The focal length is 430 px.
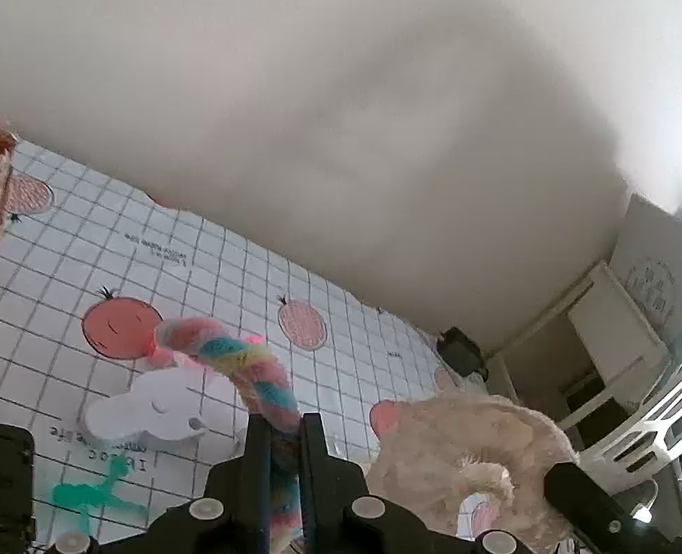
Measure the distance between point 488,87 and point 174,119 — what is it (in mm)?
368

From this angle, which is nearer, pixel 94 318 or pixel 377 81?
pixel 94 318

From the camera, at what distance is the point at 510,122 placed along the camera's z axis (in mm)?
484

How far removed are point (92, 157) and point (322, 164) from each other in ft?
0.90

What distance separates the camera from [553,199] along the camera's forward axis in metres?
0.56

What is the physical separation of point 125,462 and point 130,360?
7.7cm

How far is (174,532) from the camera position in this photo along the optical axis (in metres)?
0.06

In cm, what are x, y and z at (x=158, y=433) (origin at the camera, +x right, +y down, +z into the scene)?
(-10.9, 9.4, 22.6)

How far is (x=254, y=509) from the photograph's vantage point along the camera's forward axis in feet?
0.23

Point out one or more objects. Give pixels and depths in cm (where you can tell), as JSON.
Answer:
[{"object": "rainbow twisted rope", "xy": [243, 368]}, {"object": "black toy car", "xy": [3, 489], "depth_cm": 13.6}, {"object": "bench", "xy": [156, 284], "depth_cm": 33.3}]

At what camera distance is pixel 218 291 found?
380 mm

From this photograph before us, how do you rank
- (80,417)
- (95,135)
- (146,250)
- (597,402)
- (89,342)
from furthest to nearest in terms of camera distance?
1. (597,402)
2. (95,135)
3. (146,250)
4. (89,342)
5. (80,417)

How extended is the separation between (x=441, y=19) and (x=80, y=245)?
0.43 metres

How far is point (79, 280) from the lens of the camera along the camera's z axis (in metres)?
0.28

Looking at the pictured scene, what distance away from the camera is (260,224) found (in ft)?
1.71

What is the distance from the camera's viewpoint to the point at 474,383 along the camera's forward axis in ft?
2.02

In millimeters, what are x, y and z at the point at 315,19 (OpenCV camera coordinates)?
(-17, -278, 397)

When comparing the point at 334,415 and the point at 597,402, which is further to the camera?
the point at 597,402
